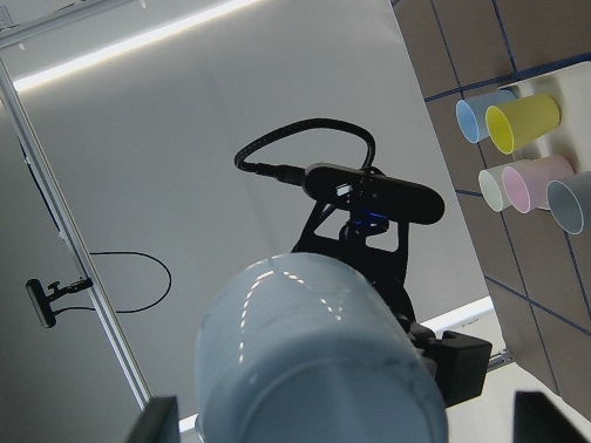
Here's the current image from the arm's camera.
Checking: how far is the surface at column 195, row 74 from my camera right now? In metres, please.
2.36 m.

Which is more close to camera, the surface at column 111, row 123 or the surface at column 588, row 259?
The surface at column 588, row 259.

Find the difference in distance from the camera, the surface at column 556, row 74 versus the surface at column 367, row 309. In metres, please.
0.56 m.

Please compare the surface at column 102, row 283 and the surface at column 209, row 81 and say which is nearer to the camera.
The surface at column 102, row 283.

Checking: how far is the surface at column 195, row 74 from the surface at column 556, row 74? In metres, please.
1.84 m.

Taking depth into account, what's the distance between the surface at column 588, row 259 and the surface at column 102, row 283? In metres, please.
1.08 m.

